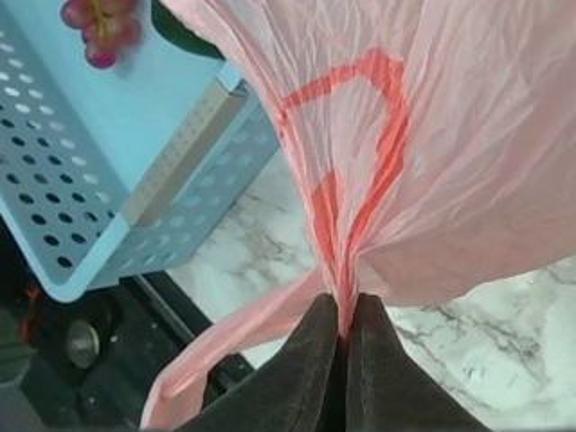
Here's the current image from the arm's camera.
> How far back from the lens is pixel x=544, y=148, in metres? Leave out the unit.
0.139
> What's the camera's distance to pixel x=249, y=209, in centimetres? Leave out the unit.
39.2
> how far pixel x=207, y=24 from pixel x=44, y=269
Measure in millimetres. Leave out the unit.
248
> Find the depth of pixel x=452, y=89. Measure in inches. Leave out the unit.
5.2
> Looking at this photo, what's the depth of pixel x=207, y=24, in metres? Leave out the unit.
0.145
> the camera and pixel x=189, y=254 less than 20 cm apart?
No.
